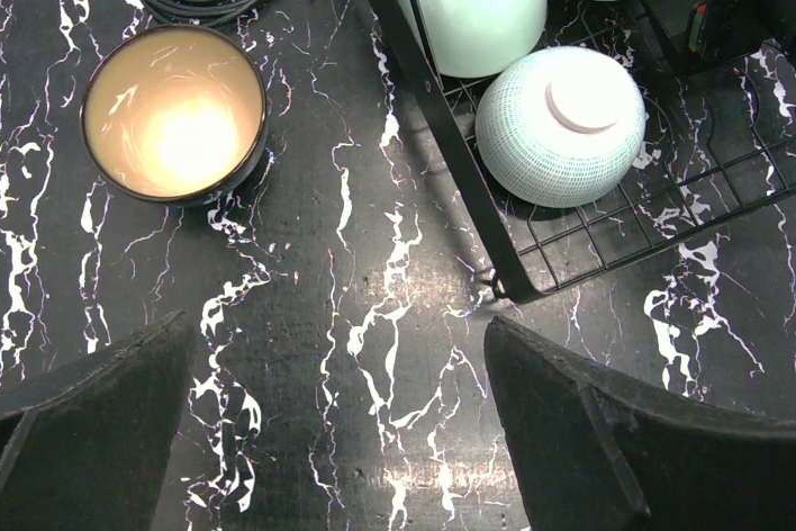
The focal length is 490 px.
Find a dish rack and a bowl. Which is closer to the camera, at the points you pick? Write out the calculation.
Dish rack: at (707, 176), depth ≈ 36.0 cm
Bowl: at (174, 109), depth ≈ 31.3 cm
Comparison: 31.3 < 36.0
Closer: bowl
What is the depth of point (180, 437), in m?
0.342
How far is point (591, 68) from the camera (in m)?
0.295
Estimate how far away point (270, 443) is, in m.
0.339
